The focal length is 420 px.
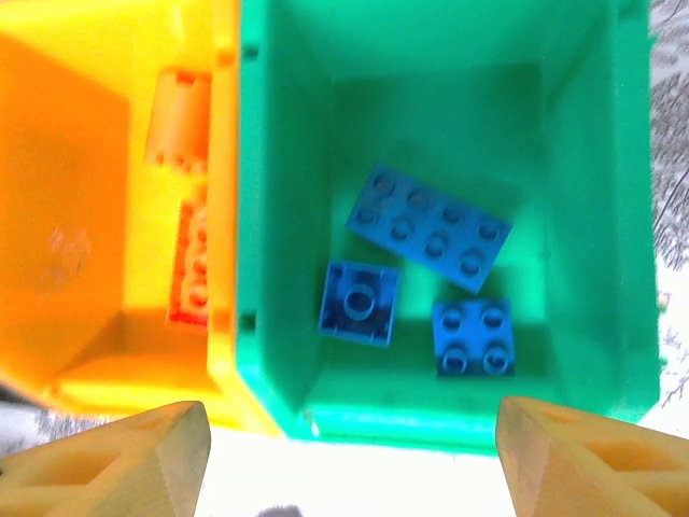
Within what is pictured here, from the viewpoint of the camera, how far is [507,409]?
8.8cm

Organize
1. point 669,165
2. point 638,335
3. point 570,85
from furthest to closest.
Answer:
point 669,165 → point 570,85 → point 638,335

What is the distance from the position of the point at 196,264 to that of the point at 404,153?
0.118 metres

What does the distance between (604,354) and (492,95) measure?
4.94 inches

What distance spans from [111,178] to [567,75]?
222 millimetres

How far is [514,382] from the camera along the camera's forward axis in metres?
0.177

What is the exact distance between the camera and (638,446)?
70mm

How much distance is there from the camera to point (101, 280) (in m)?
0.220

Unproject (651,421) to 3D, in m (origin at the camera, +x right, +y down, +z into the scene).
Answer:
(0.129, 0.069, 0.176)

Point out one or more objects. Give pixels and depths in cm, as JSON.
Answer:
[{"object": "green bin", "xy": [431, 414], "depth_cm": 15.3}, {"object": "orange-yellow bin", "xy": [65, 162], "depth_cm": 19.9}]

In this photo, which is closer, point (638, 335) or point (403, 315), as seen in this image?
point (638, 335)

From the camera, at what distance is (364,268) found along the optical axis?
178mm

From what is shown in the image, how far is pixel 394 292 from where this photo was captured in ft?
0.577

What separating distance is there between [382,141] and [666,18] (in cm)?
13.1

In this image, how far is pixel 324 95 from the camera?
19.5 cm

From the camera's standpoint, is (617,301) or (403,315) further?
(403,315)

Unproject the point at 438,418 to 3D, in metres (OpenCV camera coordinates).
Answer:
(0.033, 0.058, 0.152)

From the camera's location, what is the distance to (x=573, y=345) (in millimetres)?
146
